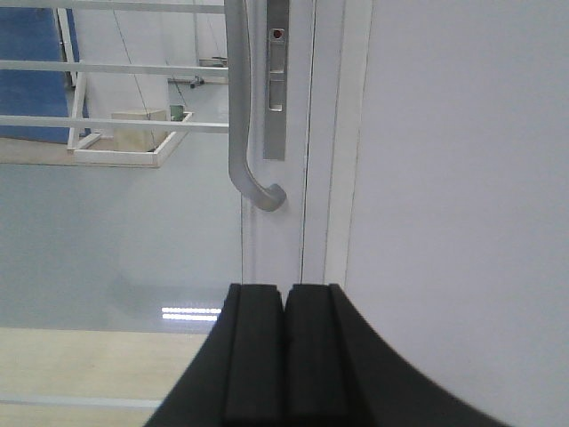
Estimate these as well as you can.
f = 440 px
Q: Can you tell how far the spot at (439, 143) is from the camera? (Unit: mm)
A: ~536 millimetres
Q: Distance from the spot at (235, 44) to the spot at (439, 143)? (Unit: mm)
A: ~269 millimetres
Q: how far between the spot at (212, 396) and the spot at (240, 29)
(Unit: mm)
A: ~412 millimetres
